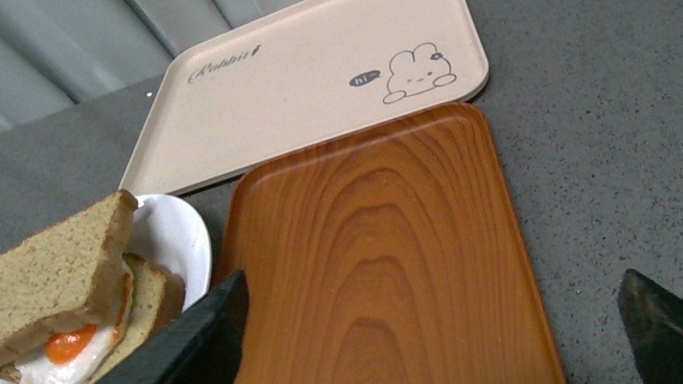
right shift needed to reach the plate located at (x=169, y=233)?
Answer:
No.
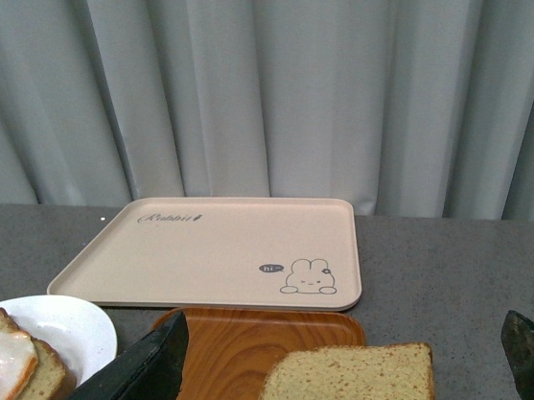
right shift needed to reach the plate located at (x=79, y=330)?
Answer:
No.
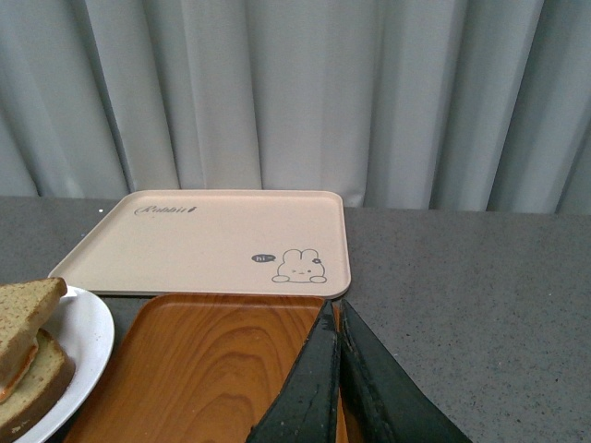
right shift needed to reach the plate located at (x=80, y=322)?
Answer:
No.
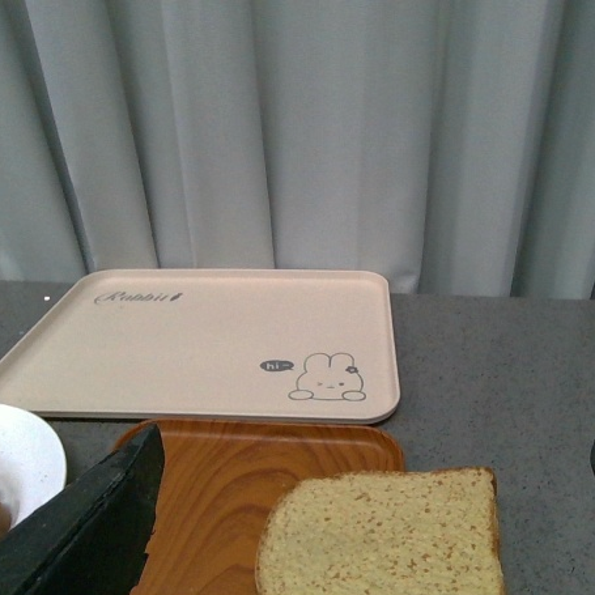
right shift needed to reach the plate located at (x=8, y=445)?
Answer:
No.
